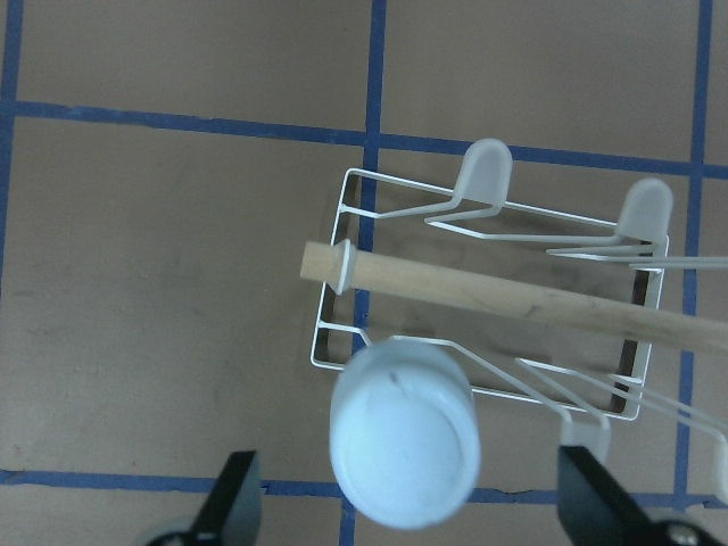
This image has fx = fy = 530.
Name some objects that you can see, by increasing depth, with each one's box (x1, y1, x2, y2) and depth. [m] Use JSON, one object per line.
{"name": "wooden dowel", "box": [300, 242, 728, 355], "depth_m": 0.187}
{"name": "white wire rack", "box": [311, 139, 672, 420], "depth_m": 0.208}

